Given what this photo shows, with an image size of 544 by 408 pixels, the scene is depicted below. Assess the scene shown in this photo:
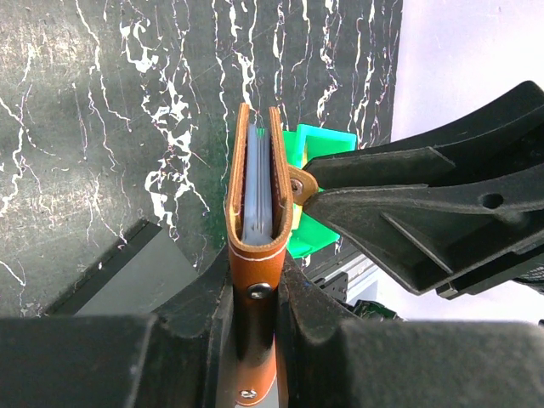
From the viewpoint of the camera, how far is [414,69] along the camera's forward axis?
2.319ft

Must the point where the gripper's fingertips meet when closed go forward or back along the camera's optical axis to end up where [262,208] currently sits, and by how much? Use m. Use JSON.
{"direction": "back", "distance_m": 0.046}

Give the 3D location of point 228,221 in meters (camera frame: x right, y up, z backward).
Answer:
(-0.011, -0.004, -0.093)

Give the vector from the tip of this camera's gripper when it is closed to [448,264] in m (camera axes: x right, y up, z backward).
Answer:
(0.094, -0.011, -0.034)

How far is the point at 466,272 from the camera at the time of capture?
7.57 inches

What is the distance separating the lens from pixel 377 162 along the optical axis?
190 mm

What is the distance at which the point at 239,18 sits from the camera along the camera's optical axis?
1.307 ft

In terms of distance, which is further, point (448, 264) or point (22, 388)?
point (448, 264)

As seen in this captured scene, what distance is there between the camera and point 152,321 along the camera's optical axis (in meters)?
0.037

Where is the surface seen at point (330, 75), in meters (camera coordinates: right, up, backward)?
(0.086, 0.190, -0.545)

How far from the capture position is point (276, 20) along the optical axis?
44.2cm

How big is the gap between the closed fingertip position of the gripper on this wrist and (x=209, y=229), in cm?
28.9

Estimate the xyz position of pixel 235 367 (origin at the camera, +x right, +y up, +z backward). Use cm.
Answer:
(-1.1, -4.6, -10.3)

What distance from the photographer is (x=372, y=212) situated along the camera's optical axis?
17.6cm

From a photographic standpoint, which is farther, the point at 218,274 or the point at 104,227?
the point at 104,227

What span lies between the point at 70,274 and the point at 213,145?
0.632 feet

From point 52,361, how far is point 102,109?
32.2 cm

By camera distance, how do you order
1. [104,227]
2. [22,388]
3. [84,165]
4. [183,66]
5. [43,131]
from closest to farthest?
[22,388], [43,131], [84,165], [104,227], [183,66]

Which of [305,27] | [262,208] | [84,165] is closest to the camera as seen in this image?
[262,208]

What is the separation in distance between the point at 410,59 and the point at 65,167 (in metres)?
0.645

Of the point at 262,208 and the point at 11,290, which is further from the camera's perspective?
the point at 11,290

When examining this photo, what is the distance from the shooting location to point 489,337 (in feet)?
0.106

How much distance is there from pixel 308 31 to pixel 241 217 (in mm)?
456

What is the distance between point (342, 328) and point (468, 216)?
6.33 inches

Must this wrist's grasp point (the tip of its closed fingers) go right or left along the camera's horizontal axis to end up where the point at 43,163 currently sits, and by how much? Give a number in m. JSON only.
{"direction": "left", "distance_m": 0.174}

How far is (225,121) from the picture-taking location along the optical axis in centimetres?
41.5

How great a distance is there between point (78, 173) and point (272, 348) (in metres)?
0.257
